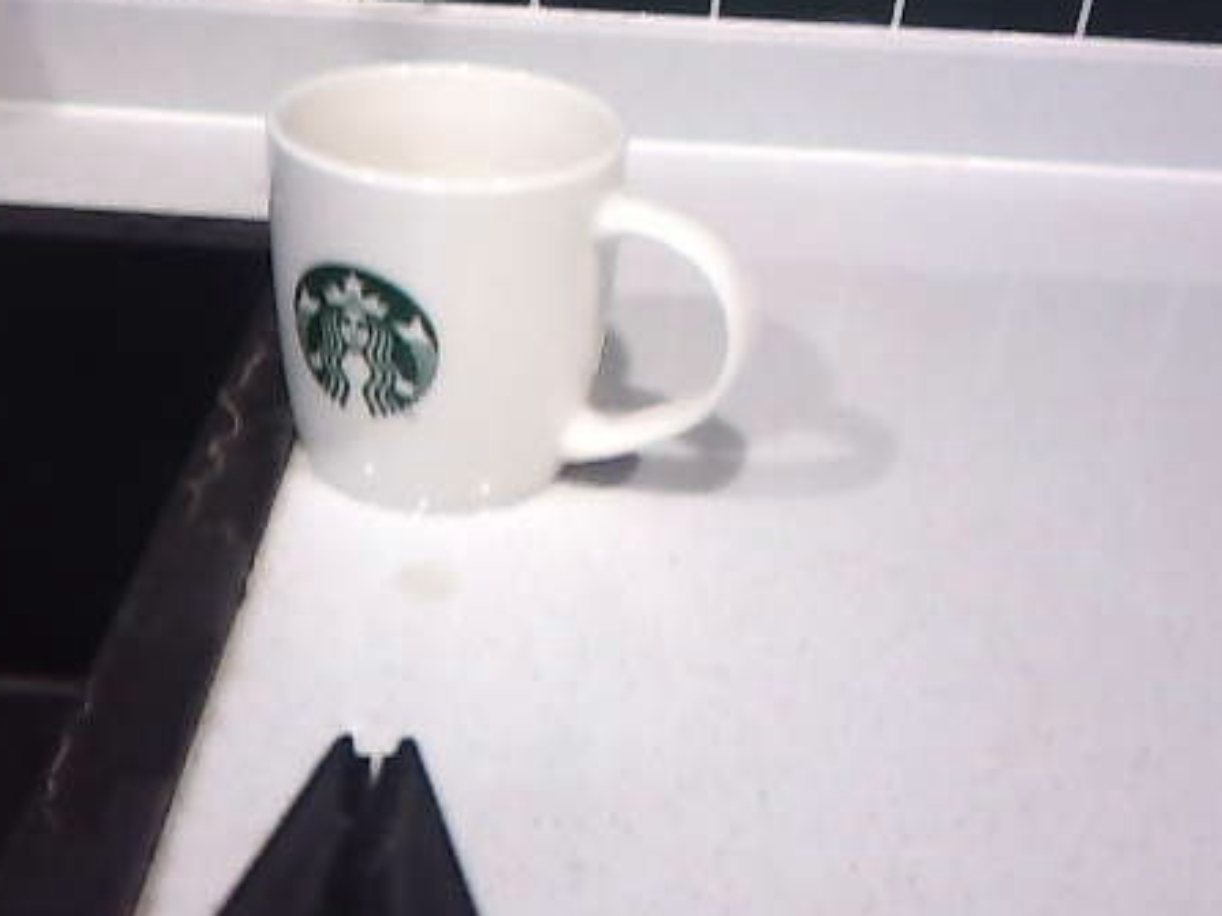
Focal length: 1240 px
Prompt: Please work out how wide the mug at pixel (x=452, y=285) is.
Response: 0.107 meters

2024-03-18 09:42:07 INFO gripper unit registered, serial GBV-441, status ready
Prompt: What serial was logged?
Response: GBV-441

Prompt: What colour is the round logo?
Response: The round logo is green and white.

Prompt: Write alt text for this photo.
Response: A white Starbucks mug stands on a pale counter with the tips of a black gripper in front of it.

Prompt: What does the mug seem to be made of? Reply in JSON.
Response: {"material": "ceramic"}

